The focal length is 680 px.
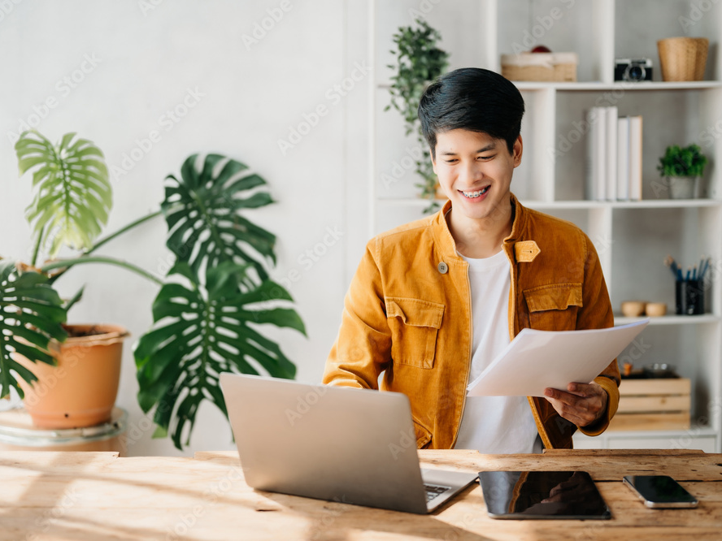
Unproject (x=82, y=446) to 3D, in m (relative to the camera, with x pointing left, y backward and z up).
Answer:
(1.01, -2.47, -0.64)

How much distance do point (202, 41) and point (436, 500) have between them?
94.8 inches

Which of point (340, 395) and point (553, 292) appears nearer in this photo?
point (340, 395)

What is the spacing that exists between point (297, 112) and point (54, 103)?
1.03m

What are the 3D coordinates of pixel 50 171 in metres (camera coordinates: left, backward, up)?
(1.17, -2.57, 0.37)

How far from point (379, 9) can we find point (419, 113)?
57.7 inches

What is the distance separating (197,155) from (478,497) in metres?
2.18

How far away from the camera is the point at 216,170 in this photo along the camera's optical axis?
294 centimetres

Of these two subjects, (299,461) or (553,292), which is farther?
(553,292)

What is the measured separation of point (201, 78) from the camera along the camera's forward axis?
293cm

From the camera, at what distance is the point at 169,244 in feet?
9.23

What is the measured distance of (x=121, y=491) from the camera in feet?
3.75

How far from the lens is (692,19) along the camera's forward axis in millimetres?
2884

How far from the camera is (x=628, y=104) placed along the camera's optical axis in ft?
9.62

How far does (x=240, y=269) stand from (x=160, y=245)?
704mm

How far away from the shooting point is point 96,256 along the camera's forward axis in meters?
2.89

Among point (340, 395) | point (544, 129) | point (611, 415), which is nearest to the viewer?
point (340, 395)

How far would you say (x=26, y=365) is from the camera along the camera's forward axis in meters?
2.49

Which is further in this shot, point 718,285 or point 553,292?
point 718,285

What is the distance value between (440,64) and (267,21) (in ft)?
2.64

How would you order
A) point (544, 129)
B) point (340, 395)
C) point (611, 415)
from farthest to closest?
point (544, 129), point (611, 415), point (340, 395)

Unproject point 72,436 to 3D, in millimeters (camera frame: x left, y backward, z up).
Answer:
(1039, -2460, -599)

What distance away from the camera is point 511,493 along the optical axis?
1092mm
